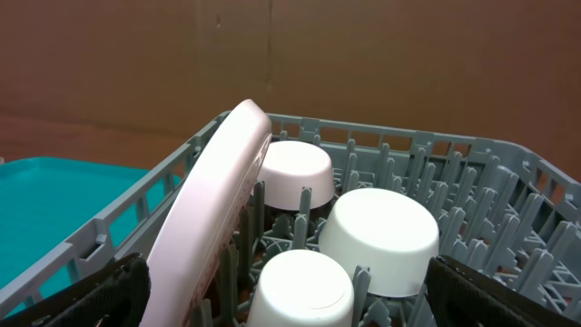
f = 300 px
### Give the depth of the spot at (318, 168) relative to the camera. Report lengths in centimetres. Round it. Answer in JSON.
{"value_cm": 35}

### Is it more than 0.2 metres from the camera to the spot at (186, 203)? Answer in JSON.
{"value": false}

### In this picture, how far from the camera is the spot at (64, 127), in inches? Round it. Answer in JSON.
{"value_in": 26}

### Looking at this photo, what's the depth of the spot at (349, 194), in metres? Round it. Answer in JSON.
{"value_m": 0.31}

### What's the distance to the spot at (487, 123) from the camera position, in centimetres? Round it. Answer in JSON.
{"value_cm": 54}

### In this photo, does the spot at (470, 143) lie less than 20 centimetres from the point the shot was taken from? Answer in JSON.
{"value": false}

